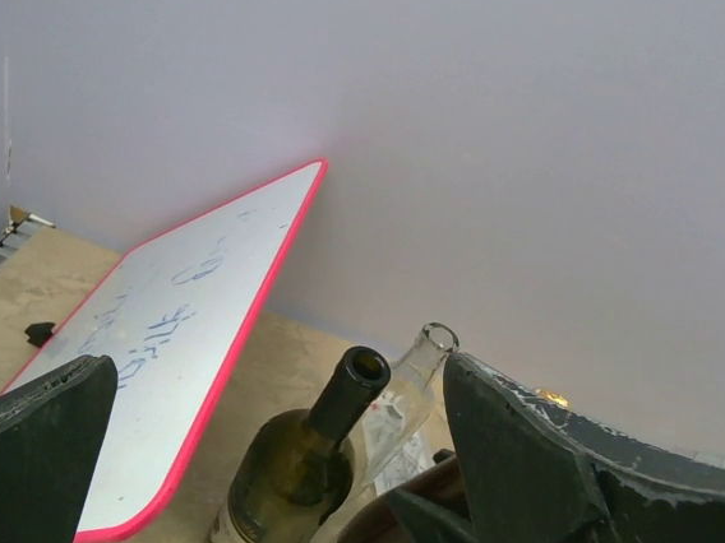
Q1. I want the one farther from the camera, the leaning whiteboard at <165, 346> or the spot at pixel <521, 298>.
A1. spot at pixel <521, 298>

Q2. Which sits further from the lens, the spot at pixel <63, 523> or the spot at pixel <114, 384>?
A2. spot at pixel <114, 384>

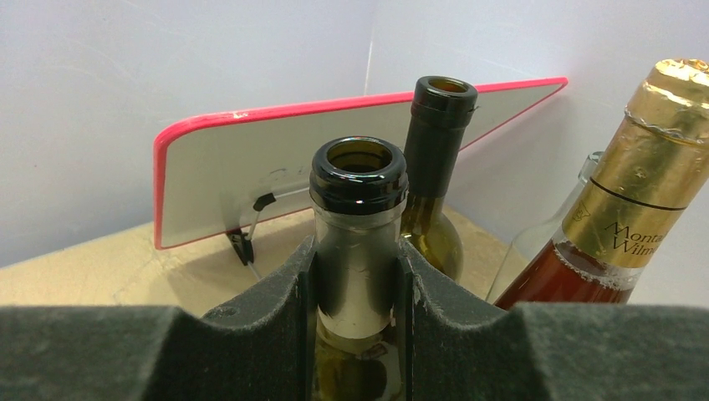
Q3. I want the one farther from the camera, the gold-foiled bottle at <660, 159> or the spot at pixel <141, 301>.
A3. spot at pixel <141, 301>

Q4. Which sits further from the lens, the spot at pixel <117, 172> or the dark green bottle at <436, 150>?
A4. spot at pixel <117, 172>

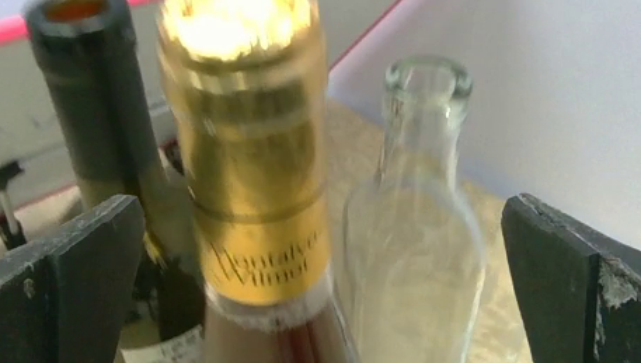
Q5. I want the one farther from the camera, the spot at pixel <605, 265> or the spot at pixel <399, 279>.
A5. spot at pixel <399, 279>

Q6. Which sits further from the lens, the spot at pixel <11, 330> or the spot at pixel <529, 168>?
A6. spot at pixel <529, 168>

